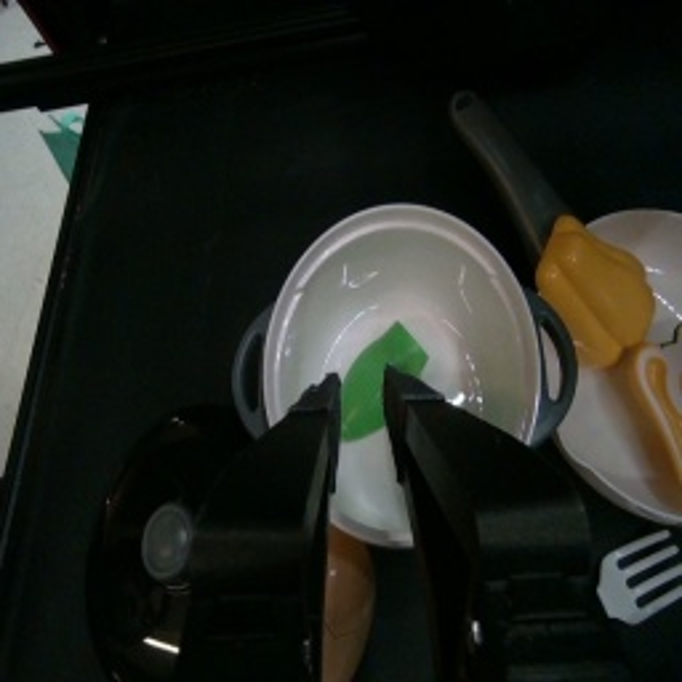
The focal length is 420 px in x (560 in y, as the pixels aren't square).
* **the surface at (635, 574) observed depth:** 20.2 centimetres.
